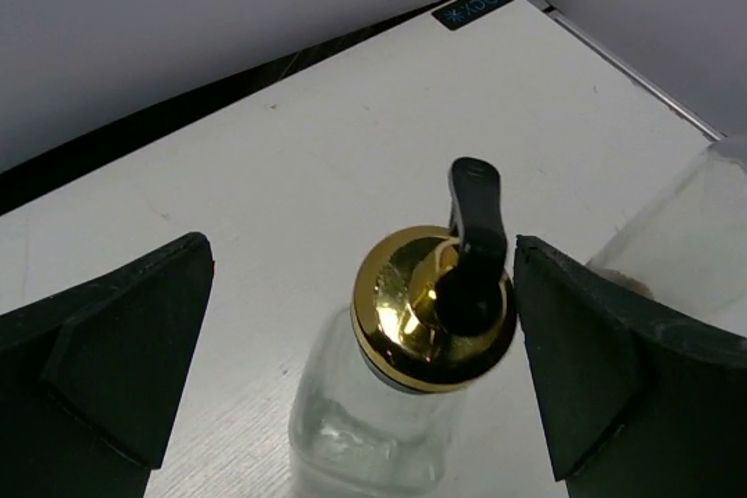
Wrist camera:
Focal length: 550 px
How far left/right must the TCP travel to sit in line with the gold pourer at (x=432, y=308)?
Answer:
Right by 0.6 in
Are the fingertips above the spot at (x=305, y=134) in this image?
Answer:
No
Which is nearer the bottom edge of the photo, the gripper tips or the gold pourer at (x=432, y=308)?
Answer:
The gold pourer at (x=432, y=308)
